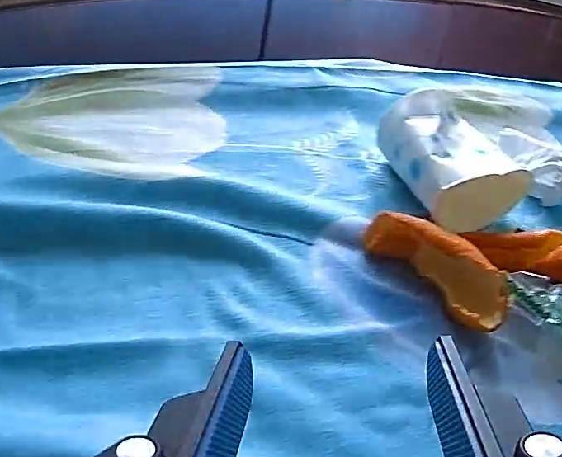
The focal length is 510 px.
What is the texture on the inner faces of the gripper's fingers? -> They have a fine, ridged texture.
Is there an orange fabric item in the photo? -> Yes, an orange fabric item lies on the right side.
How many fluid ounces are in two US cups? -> 16 fluid ounces
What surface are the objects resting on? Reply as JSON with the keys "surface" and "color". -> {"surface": "wrinkled cloth", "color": "blue"}
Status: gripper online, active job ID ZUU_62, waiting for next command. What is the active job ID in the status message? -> ZUU_62
what depth is the surface at (87, 102) at
In mm, please. Roughly is fine. Digits only. -> 325
